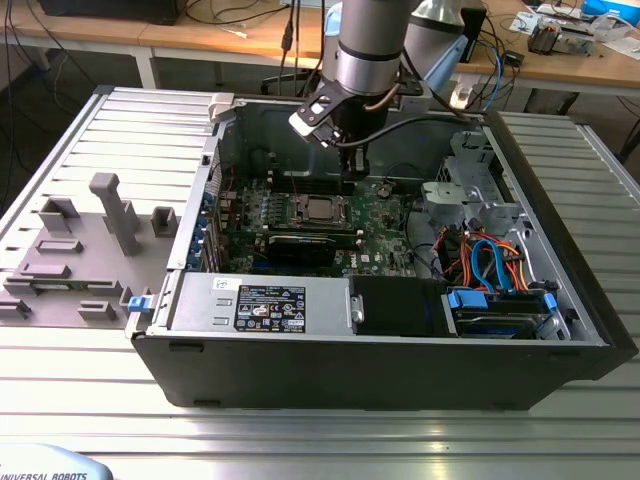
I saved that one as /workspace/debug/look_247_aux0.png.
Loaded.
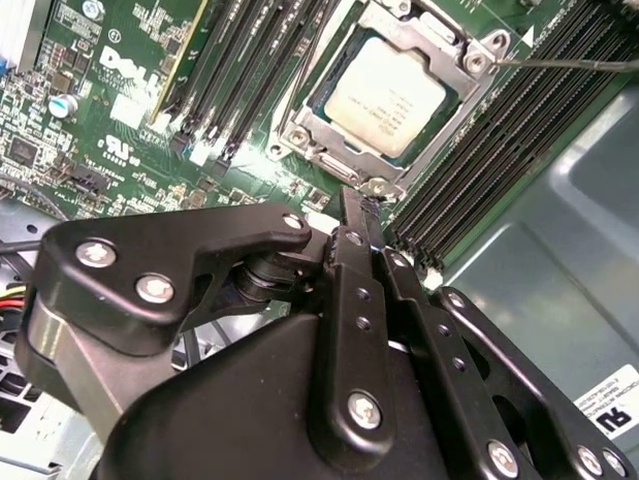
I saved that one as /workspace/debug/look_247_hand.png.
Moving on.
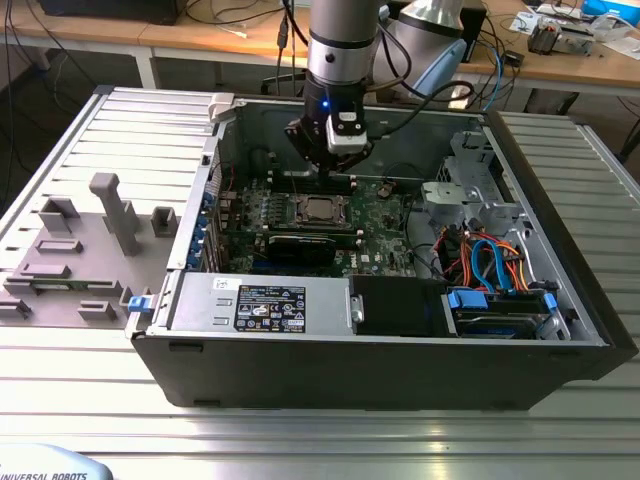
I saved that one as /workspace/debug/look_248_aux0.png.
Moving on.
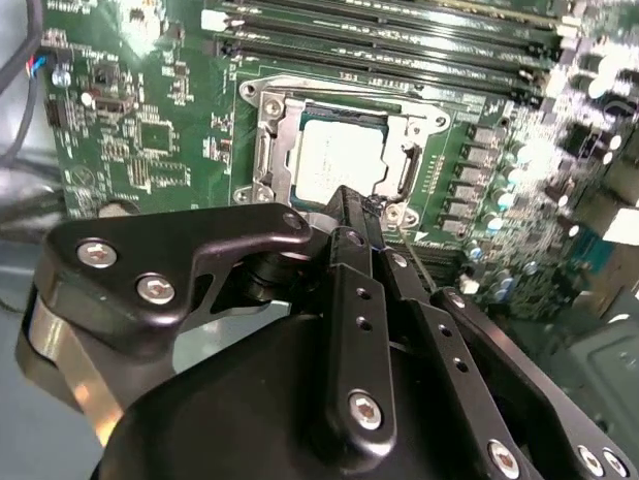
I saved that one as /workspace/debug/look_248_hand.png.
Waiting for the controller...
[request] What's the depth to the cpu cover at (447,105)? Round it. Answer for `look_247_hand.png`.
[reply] Estimated at 0.19 metres.
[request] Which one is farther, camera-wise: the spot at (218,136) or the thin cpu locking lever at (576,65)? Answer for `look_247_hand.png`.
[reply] It would be the spot at (218,136).
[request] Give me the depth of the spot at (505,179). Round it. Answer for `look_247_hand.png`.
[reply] About 0.20 metres from the camera.
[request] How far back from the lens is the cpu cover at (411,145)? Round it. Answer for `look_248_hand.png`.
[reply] The depth is 0.20 metres.
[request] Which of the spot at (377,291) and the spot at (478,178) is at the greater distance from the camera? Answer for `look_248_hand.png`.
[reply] The more distant is the spot at (478,178).
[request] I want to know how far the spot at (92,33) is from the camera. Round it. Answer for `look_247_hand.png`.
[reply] I'd say 0.17 metres.
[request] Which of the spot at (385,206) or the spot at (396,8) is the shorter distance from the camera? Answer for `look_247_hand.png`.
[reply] The spot at (396,8), I think.
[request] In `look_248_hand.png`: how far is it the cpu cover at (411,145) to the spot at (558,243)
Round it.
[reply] Around 0.11 metres, point to point.
